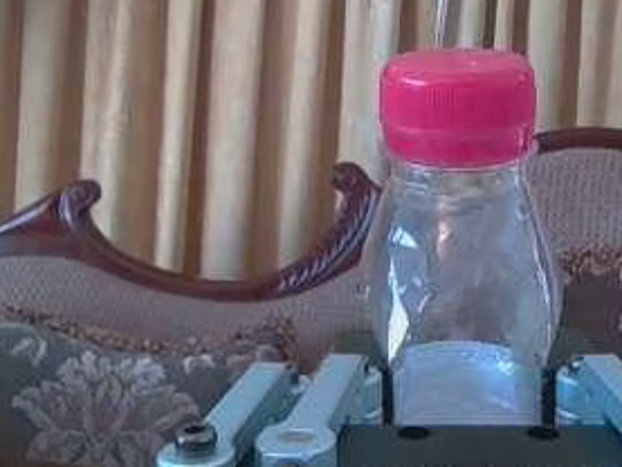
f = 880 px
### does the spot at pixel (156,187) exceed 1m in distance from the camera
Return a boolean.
True

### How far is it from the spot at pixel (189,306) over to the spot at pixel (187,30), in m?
0.88

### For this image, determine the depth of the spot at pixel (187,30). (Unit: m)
2.35

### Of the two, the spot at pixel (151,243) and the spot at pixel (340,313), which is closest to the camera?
spot at pixel (340,313)

